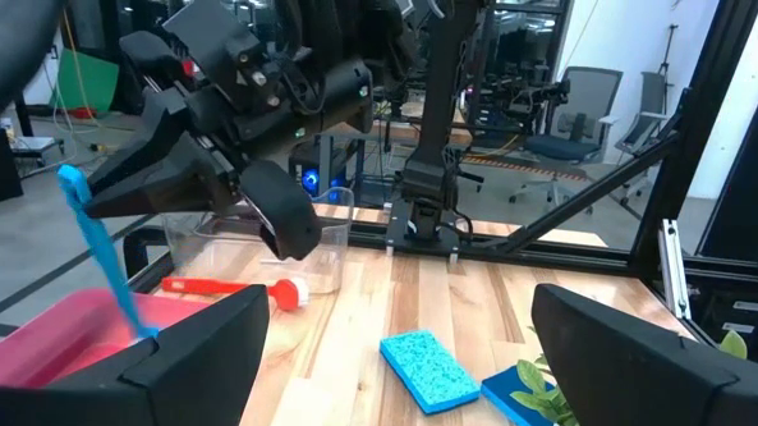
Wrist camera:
Input: Suppose the light-blue sponge gets towed away from the blue brush near (72, 178). Which side of the light-blue sponge is at the back, left or right?
Output: Left.
Input: If we keep only the pixel columns to the left of the red brush near (290, 289)'s center, is the light-blue sponge's center kept?
Output: No.
Input: Keeping the blue brush near (72, 178) visible while masking the red brush near (290, 289), from which side of the image should a card slide in: left or right?
Output: Right.
